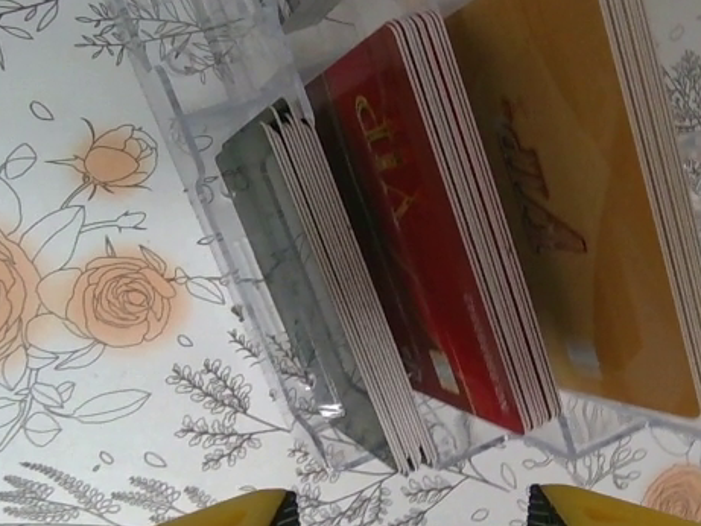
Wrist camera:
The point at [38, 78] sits 165 millimeters from the camera.
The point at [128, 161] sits 171 millimeters from the camera.
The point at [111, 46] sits 168 millimeters from the camera.
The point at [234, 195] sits 163 millimeters from the camera.
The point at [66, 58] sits 166 millimeters from the camera.
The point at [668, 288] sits 99 millimeters from the camera.
